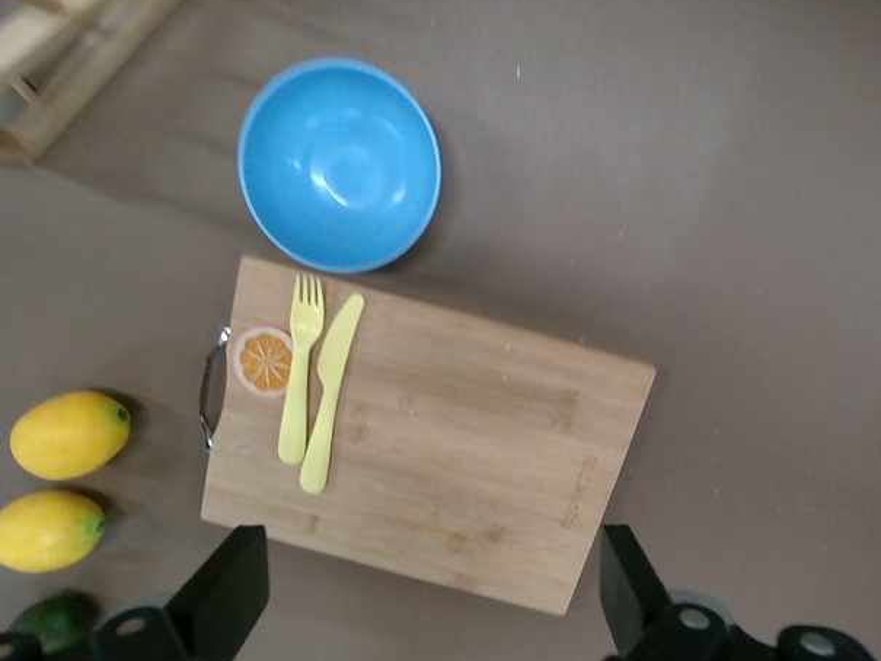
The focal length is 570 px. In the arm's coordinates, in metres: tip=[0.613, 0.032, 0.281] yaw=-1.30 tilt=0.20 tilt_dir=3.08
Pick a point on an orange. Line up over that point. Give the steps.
Orange: at (264, 347)
Spot straight below the gripper: (481, 302)
Error right in the image ≈ -0.169 m
Error up in the image ≈ -0.031 m
Image right, in the arm's axes = (cos(yaw), sin(yaw)) = (cos(-1.30), sin(-1.30)) = (0.267, -0.964)
Image up, in the arm's axes = (-sin(yaw), cos(yaw)) = (0.964, 0.267)
Move = error right * image right + error up * image up = -0.169 * (0.267, -0.964) + (-0.031) * (0.964, 0.267) = (-0.075, 0.155) m
New position = tip + move = (0.613, 0.032) + (-0.075, 0.155) = (0.538, 0.187) m
Length of the move = sqrt((-0.075)^2 + 0.155^2) = 0.172 m
Lined up to begin with (within 0.02 m)? 0.172 >= 0.02, so no
